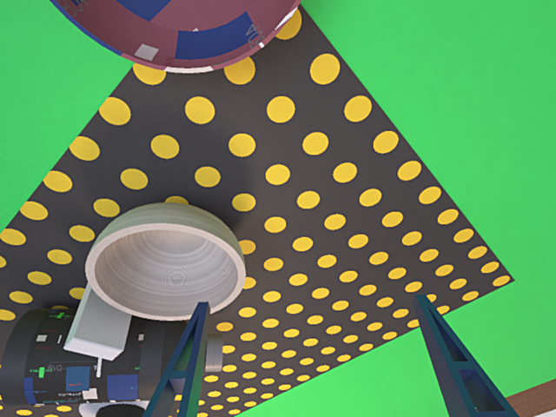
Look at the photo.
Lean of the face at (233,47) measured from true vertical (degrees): 13
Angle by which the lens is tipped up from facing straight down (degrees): 42
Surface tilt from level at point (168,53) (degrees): 76
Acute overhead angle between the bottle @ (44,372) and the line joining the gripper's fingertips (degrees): 12
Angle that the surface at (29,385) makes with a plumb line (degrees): 61
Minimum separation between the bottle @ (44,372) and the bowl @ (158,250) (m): 0.026
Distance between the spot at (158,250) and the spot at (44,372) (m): 0.111
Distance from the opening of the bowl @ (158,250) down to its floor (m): 0.039
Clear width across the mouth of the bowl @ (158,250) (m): 0.085
